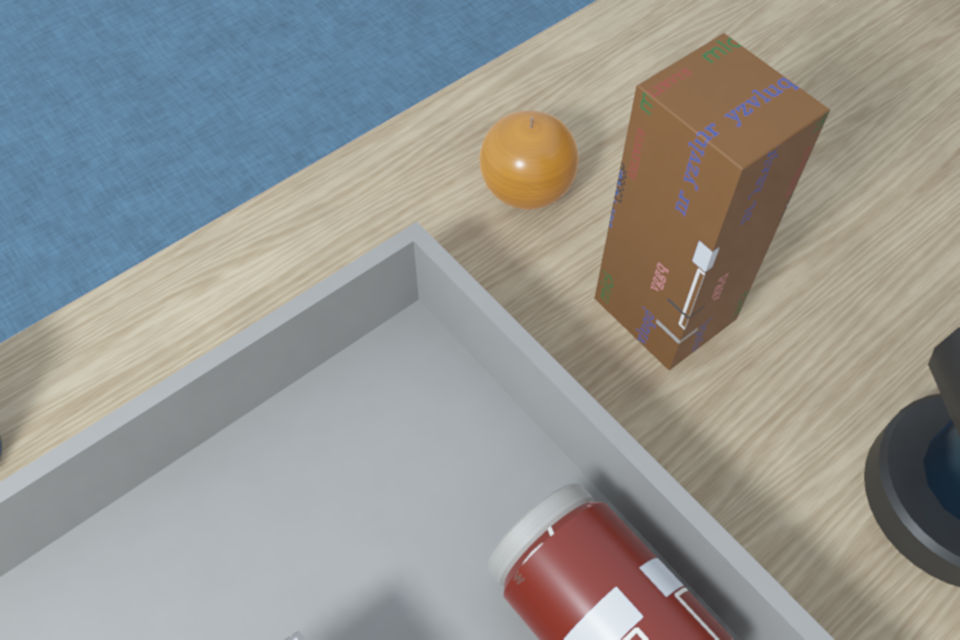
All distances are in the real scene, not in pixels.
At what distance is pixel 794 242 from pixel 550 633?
38.1 centimetres

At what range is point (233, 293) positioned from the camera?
0.695 meters

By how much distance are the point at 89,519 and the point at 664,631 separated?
36.9 centimetres

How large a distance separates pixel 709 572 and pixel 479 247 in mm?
304

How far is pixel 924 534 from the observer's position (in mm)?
562

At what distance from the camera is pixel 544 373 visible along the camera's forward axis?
57.4cm

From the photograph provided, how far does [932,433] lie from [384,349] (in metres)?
0.372

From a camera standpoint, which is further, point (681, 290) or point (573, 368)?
point (573, 368)

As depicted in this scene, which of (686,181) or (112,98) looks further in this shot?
(112,98)

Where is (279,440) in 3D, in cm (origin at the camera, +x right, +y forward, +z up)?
(-13.6, 62.7, -8.2)

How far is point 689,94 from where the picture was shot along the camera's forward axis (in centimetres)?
50.9

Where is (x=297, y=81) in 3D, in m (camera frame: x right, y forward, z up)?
(-0.385, 1.946, 0.503)

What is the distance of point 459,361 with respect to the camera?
661 millimetres

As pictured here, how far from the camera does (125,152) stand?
1836 millimetres

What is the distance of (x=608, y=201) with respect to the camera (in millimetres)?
745

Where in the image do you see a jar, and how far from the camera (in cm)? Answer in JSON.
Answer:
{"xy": [592, 577], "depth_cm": 49.6}

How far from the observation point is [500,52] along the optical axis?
6.554 feet

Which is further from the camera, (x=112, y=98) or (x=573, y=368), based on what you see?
(x=112, y=98)
